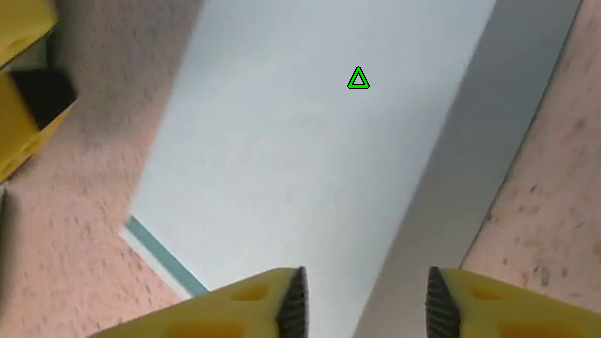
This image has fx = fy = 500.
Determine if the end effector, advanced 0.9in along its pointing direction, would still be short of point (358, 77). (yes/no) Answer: yes
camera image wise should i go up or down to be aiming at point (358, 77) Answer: up
